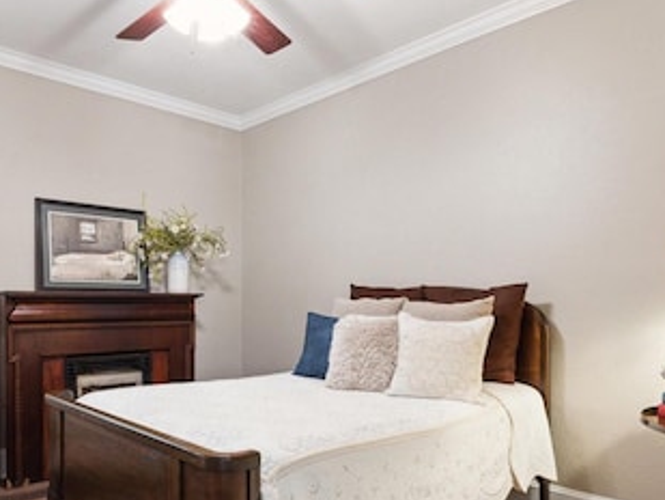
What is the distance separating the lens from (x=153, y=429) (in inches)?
69.3

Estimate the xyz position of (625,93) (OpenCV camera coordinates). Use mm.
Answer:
(1424, -749, 2997)

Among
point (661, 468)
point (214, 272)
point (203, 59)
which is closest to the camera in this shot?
point (661, 468)

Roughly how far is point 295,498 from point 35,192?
10.2 ft

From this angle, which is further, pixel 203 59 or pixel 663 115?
pixel 203 59

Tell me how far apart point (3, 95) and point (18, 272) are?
1.19 metres

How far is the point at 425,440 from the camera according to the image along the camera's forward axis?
2.14m

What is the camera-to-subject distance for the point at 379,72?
4.03 meters

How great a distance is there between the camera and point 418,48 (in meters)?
3.79

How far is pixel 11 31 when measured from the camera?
3360mm

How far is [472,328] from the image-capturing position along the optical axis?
2.79 m

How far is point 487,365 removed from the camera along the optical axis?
9.87 feet

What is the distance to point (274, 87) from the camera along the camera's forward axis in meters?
4.43

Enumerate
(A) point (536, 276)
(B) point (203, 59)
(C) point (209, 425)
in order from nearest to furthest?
(C) point (209, 425) < (A) point (536, 276) < (B) point (203, 59)

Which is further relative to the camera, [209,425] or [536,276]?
[536,276]

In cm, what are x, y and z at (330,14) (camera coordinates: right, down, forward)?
(-4, -134, 335)

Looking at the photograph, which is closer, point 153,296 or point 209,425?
point 209,425

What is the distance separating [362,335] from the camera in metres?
3.06

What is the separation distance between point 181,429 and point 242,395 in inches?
29.7

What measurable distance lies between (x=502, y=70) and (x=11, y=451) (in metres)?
3.78

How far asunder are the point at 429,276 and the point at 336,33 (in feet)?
5.37

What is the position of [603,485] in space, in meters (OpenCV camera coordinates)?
(1.36, 1.22, 2.85)

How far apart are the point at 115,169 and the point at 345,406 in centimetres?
279
